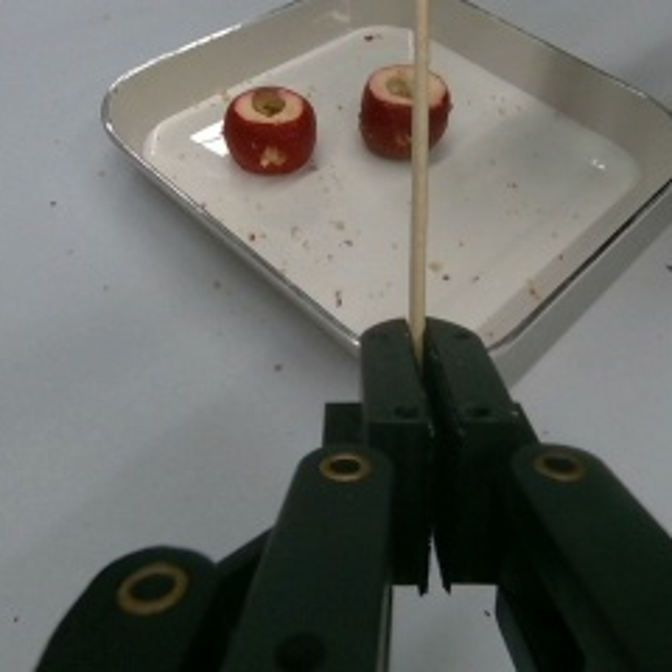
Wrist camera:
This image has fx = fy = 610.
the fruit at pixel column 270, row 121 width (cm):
2.7
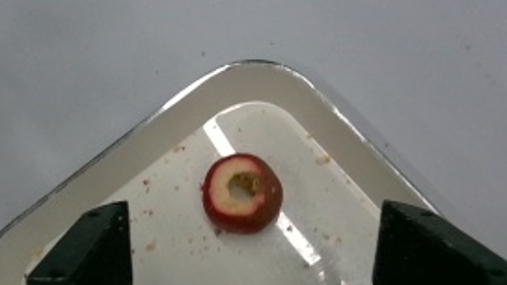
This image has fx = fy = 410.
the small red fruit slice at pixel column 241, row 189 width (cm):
2.7
